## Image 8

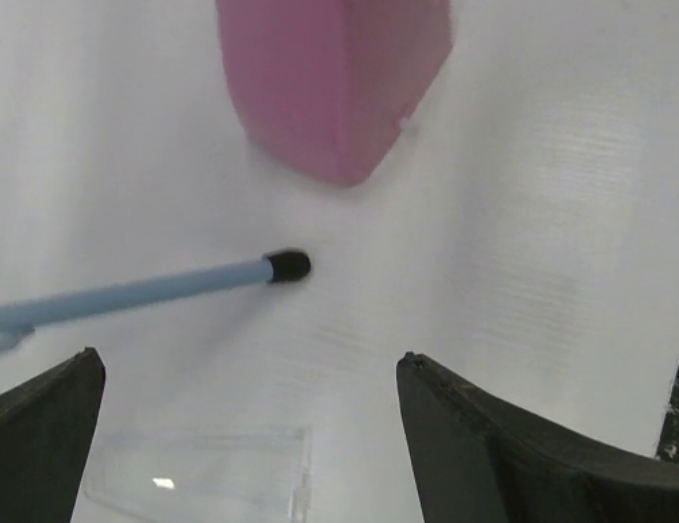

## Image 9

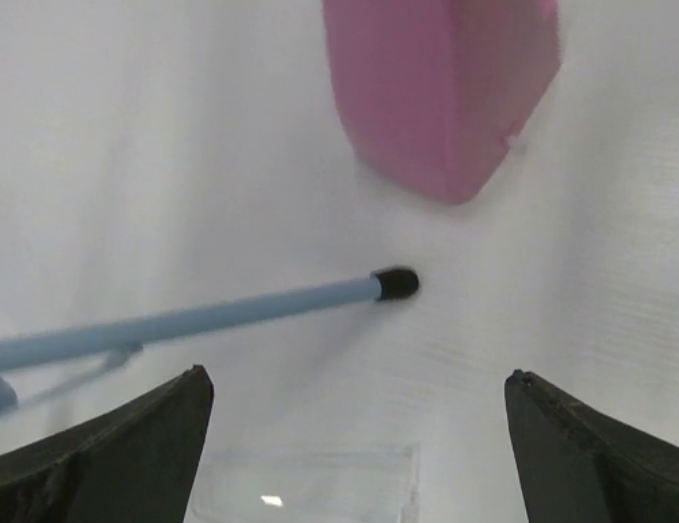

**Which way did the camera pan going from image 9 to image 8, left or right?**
Right.

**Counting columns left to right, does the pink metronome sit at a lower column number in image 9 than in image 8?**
No.

